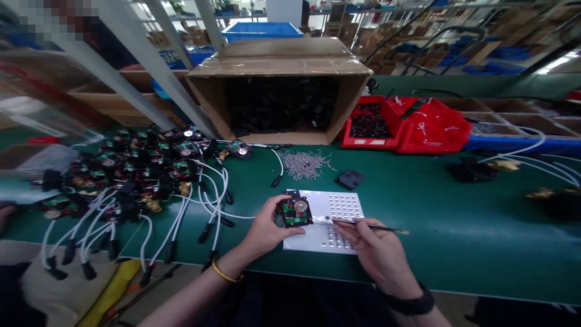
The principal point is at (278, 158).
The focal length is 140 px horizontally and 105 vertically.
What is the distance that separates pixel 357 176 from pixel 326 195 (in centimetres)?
11.0

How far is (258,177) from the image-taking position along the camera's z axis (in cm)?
41.1

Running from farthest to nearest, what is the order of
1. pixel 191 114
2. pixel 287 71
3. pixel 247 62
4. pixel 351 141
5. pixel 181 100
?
pixel 351 141 > pixel 191 114 > pixel 181 100 > pixel 247 62 > pixel 287 71

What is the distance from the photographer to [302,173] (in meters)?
0.414

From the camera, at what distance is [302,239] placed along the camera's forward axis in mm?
304

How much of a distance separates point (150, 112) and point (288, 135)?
43.4 centimetres

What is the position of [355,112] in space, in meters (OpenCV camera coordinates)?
(0.261, -0.205, 0.478)

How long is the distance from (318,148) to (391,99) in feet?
1.117

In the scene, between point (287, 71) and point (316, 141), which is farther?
point (316, 141)

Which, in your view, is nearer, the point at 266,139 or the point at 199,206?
the point at 199,206

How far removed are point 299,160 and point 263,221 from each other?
0.251m

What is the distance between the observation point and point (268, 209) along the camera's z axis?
0.855 feet

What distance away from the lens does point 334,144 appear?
0.494 metres

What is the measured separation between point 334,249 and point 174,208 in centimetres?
42.4

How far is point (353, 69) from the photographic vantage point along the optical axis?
0.269 meters

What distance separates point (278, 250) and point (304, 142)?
0.399m

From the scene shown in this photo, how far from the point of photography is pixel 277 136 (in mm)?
525

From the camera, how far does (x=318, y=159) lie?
1.473 ft

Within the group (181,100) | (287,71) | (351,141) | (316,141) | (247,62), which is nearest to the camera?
(287,71)

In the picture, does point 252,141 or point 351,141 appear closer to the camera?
point 351,141

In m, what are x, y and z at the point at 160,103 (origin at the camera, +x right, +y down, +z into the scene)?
(-0.365, -0.221, 0.434)

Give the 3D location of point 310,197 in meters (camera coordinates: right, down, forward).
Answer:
(0.082, 0.136, 0.366)

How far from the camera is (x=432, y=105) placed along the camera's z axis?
44.4cm
